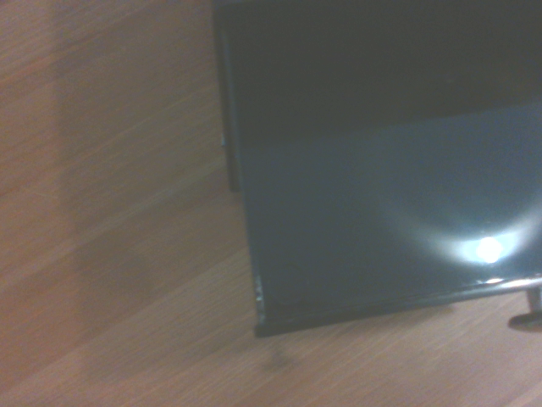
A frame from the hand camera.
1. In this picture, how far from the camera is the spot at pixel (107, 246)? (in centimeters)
27.6 centimeters
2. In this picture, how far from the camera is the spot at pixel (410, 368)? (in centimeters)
26.7 centimeters
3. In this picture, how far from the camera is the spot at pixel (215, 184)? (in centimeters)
28.6 centimeters
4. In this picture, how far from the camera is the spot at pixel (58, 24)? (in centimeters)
30.4 centimeters
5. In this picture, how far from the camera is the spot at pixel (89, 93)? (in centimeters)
29.5 centimeters
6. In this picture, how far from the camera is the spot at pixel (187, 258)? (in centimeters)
27.6 centimeters
